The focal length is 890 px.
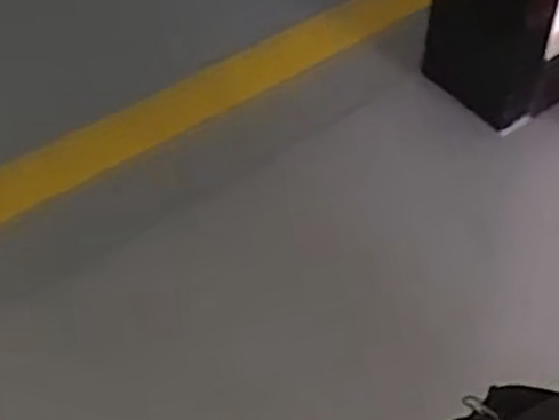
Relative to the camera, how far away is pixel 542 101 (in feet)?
3.350

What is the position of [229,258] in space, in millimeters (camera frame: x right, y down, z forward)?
(-52, 50, 940)

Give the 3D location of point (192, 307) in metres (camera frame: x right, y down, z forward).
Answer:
(-0.088, 0.100, 0.920)

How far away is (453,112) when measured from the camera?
1.066 metres

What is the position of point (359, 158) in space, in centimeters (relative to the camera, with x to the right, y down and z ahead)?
(9.2, -5.9, 100.8)

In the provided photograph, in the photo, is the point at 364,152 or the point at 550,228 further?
the point at 364,152

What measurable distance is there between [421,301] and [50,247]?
0.376 m

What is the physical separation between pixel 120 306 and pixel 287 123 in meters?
0.273

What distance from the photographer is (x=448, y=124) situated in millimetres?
1061

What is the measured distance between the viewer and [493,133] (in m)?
1.061

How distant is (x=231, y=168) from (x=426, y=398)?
1.036 feet

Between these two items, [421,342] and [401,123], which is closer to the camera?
[421,342]

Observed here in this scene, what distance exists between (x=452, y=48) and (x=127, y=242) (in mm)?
405

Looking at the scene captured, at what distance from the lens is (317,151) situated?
99.0cm

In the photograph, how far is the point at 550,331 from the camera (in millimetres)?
916

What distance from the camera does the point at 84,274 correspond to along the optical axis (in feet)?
2.949

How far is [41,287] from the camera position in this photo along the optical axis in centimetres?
88.5

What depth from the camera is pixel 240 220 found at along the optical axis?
951 millimetres

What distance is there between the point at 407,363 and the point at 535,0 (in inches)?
15.65

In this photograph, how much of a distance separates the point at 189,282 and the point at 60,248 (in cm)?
13.2
